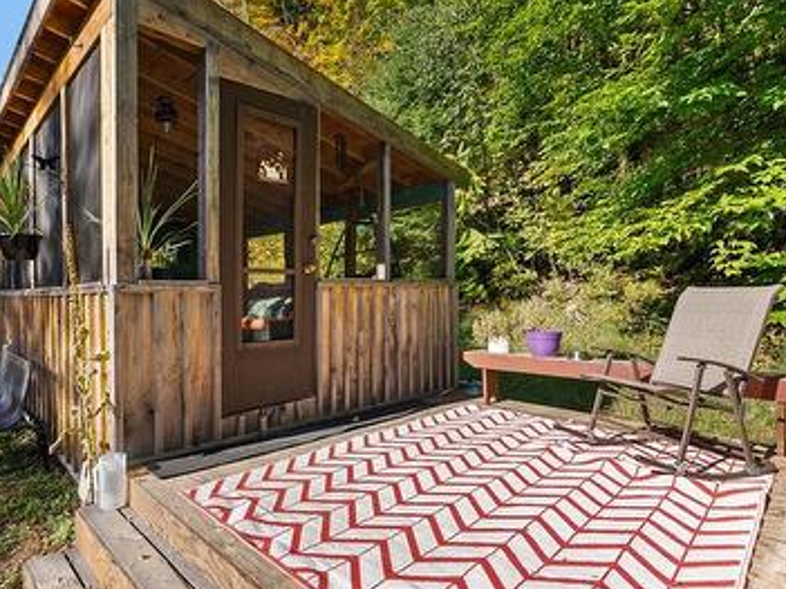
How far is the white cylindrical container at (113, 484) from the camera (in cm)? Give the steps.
Opposite edges: (110, 451), (110, 510)
True size ≈ 31.6 cm
Apparent size = 510 - 451 = 59 px
Focal length ≈ 530 px
Distance = focal length * true size / apparent size = 530 * 31.6 / 59 = 283.9 cm
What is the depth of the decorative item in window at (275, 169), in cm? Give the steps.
Opposite edges: (277, 150), (277, 184)
True size ≈ 25.0 cm
Apparent size = 184 - 150 = 34 px
Distance = focal length * true size / apparent size = 530 * 25.0 / 34 = 389.7 cm
